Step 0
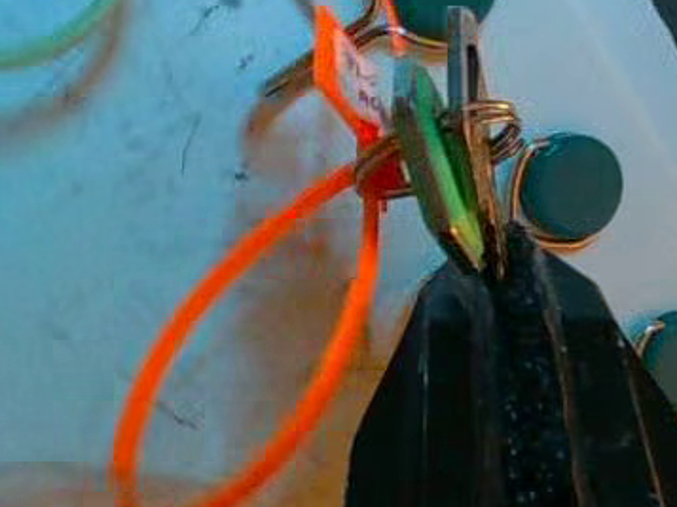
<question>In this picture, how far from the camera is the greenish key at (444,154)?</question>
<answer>I'd say 4 inches.</answer>
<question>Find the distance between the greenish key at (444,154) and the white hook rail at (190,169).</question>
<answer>Straight line: 2 inches.</answer>
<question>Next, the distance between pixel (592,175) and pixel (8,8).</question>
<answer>approx 4 inches</answer>
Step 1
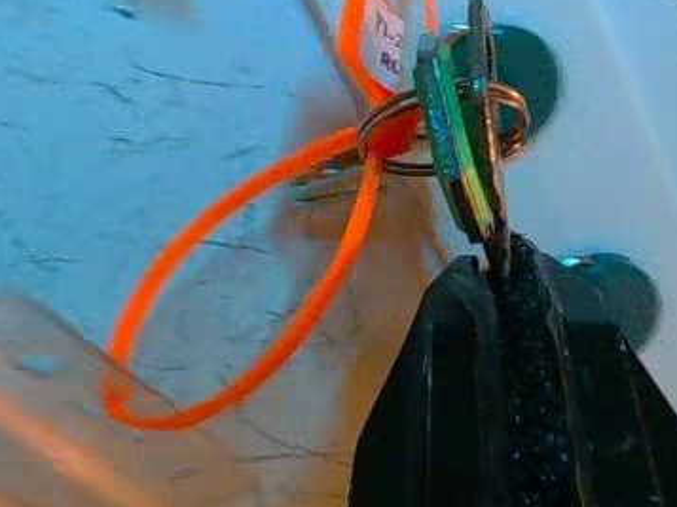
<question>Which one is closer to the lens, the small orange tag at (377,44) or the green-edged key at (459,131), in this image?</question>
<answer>The green-edged key is closer.</answer>
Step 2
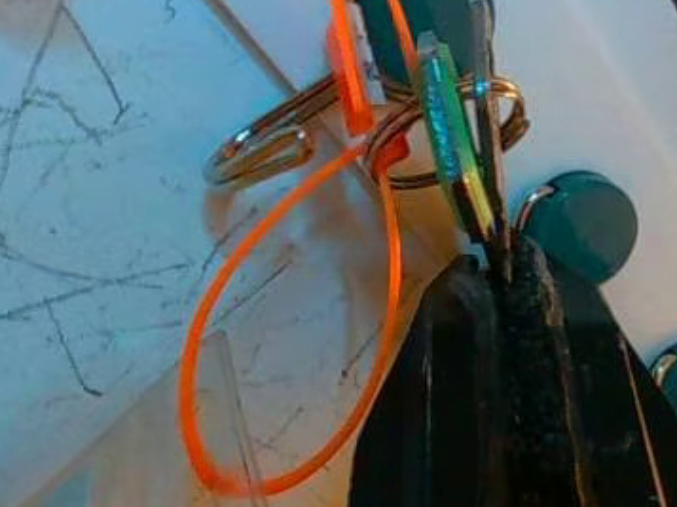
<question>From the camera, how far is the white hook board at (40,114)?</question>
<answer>Estimated at 5 inches.</answer>
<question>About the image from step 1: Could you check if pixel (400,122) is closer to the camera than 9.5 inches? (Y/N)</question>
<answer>Y</answer>
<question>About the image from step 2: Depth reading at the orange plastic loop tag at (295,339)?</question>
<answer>6 inches, roughly.</answer>
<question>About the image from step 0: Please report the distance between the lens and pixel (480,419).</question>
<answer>Close to 3 inches.</answer>
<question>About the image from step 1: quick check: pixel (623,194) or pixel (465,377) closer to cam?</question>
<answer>Pixel (465,377) is closer.</answer>
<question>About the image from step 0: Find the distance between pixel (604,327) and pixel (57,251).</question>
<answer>It comes to 4 inches.</answer>
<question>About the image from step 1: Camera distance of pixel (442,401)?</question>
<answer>Roughly 3 inches from the viewpoint.</answer>
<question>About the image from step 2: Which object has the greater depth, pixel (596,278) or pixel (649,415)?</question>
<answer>Farther: pixel (596,278)</answer>
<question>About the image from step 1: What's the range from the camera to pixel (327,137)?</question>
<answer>5 inches or so.</answer>
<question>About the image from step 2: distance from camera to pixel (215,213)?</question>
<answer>The camera is 5 inches from pixel (215,213).</answer>
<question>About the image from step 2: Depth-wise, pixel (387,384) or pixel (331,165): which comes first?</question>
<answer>That's pixel (387,384).</answer>
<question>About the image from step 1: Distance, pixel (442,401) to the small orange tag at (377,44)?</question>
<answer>Around 3 inches, point to point.</answer>
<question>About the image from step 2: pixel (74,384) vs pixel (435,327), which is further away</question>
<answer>Probably pixel (74,384).</answer>
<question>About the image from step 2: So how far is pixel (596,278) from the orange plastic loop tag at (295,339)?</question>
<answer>Around 2 inches.</answer>
